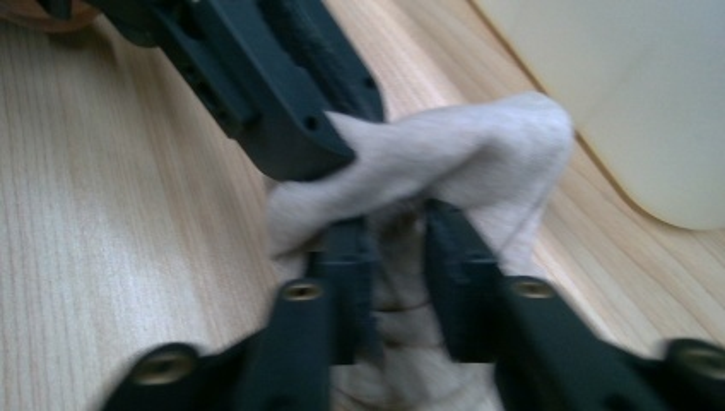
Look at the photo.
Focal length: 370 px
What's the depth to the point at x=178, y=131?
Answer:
About 13.8 centimetres.
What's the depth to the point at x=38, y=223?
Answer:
About 11.5 centimetres.
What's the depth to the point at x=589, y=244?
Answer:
About 13.5 centimetres.
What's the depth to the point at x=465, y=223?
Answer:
About 8.1 centimetres.
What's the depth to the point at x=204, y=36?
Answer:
About 6.9 centimetres.
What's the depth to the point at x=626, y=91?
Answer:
About 13.1 centimetres.
